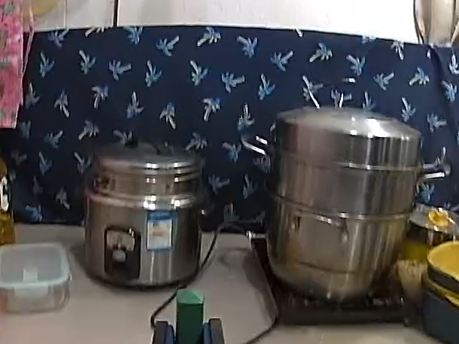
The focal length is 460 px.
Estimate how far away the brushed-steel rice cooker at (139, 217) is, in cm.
88.0
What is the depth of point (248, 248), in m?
1.15
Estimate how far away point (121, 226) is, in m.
0.84
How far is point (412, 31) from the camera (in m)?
1.09
